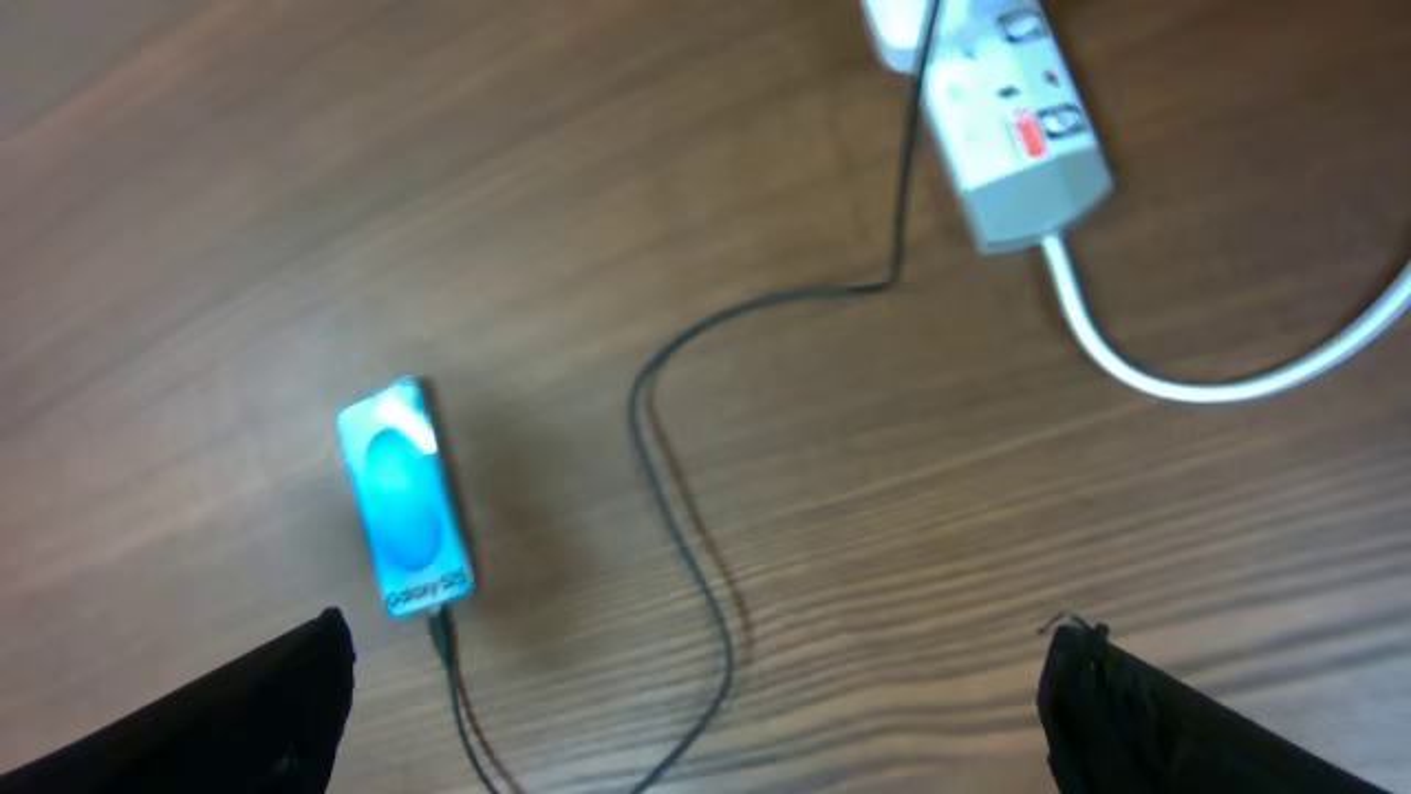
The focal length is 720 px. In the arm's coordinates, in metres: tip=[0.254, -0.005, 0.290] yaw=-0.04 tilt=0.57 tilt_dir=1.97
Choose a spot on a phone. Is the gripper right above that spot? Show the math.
Phone: at (389, 440)
Where the gripper would land: (847, 506)
Gap right in the picture ≈ -0.292 m
Gap up in the picture ≈ 0.034 m
Picture right, in the arm's axes = (cos(yaw), sin(yaw)) = (cos(-0.04), sin(-0.04)) = (0.999, -0.040)
Picture up, in the arm's axes = (-sin(yaw), cos(yaw)) = (0.040, 0.999)
Move = gap right × picture right + gap up × picture up = -0.292 × (0.999, -0.040) + 0.034 × (0.040, 0.999) = (-0.290, 0.046) m
New position = tip + move = (0.254, -0.005) + (-0.290, 0.046) = (-0.036, 0.041) m
Distance to move = √((-0.290)² + 0.046²) = 0.294 m
Lined up (within 0.02 m)? 0.294 ≥ 0.02, so no
